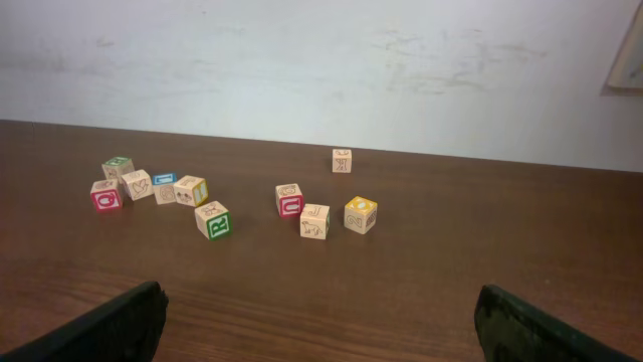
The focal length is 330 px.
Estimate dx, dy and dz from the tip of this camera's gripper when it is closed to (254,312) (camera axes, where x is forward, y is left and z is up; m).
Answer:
(0.201, 0.058, -0.085)

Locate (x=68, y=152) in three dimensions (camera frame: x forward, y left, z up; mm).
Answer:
(589, 456, 50)

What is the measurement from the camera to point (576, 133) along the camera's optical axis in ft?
1.782

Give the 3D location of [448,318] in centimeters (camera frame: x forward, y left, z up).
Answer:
(29.2, -11.7, -12.5)

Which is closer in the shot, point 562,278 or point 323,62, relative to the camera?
point 562,278

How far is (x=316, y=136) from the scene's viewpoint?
63.0cm

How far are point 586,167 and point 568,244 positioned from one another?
0.272 m

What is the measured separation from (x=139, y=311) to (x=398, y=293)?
276 mm

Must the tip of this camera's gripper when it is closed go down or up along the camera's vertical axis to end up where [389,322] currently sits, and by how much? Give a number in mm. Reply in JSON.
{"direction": "down", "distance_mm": 91}

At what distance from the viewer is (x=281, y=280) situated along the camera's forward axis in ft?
1.084

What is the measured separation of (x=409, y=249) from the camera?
372 mm

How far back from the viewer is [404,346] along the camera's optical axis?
10.53 inches

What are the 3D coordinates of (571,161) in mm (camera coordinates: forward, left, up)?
(568, -445, 33)

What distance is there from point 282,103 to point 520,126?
0.420 meters

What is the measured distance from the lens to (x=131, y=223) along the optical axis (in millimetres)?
409

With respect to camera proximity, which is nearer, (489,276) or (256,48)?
(489,276)

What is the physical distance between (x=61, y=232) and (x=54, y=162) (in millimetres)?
239

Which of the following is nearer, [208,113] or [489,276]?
[489,276]

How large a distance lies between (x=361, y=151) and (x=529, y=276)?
0.346 meters

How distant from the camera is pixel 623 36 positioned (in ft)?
1.536

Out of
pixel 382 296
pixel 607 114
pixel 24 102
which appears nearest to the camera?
pixel 382 296

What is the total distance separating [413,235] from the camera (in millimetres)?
397

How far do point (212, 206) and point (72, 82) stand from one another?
0.522m

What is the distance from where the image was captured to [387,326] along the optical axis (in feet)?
0.934

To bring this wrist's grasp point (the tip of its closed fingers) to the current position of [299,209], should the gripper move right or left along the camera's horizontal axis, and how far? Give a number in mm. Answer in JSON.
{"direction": "left", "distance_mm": 24}

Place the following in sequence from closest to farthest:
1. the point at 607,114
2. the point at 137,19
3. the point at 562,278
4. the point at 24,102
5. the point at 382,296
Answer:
1. the point at 382,296
2. the point at 562,278
3. the point at 607,114
4. the point at 137,19
5. the point at 24,102

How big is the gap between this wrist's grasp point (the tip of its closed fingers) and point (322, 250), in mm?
279
